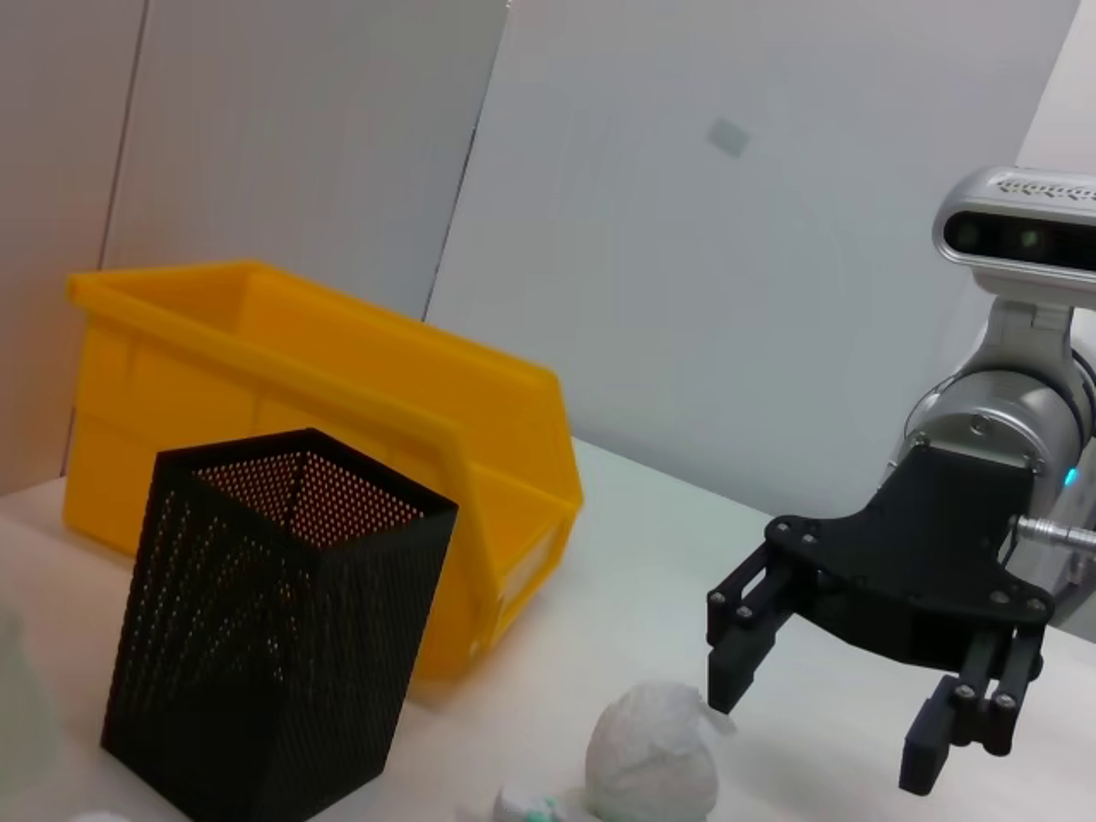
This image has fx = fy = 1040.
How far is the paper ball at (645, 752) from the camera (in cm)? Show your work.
Actual span ~ 4.7 cm
Edges: (589, 740), (716, 768)
Span in the image = sqrt((716 - 589)**2 + (768 - 740)**2) = 130 px
Depth = focal length * actual span / span in the image = 1040 * 4.7 / 130 = 37.6 cm
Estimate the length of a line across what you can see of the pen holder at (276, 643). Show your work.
Actual span ~ 9.7 cm
Edges: (127, 600), (416, 657)
Span in the image = sqrt((416 - 127)**2 + (657 - 600)**2) = 295 px
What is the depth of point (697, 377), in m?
0.846
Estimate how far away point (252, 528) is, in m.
0.307
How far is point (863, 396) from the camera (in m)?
0.819
